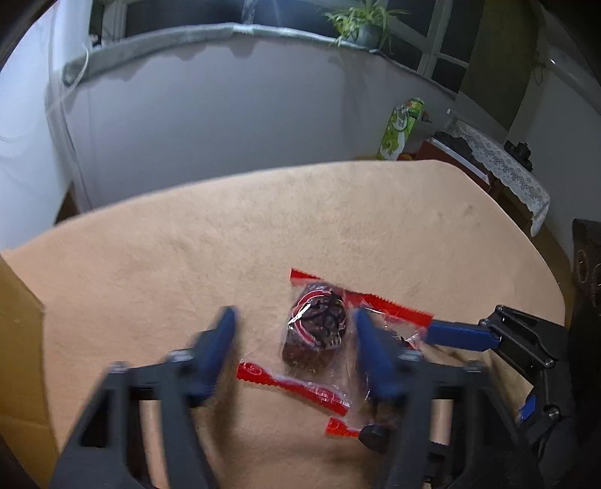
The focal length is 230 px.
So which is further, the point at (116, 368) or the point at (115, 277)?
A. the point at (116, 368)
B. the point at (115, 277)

B.

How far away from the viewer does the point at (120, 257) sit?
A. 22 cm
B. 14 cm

B.

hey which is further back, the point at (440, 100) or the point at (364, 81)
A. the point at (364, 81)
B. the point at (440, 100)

B.

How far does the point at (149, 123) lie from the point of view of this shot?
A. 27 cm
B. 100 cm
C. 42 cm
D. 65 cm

C.

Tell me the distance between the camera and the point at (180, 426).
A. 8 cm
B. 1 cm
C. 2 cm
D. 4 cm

D.

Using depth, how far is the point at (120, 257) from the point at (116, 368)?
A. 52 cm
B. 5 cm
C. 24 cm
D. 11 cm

D.

